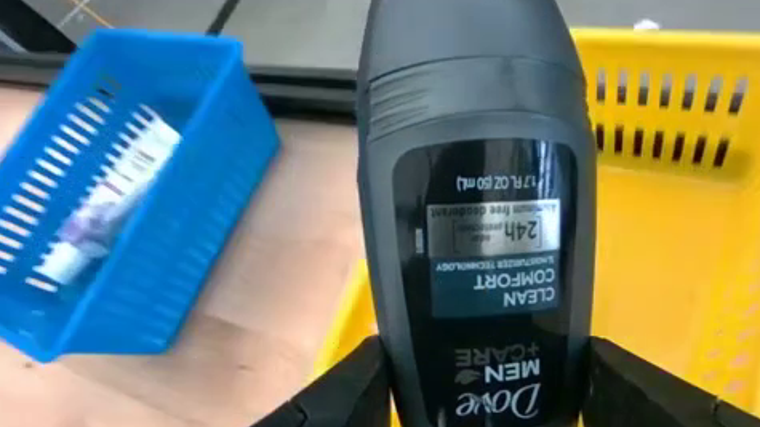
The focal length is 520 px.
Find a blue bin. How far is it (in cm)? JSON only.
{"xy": [138, 74], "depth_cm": 28.4}
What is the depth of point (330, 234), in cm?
24.0
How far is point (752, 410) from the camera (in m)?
0.11
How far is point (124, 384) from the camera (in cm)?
24.5
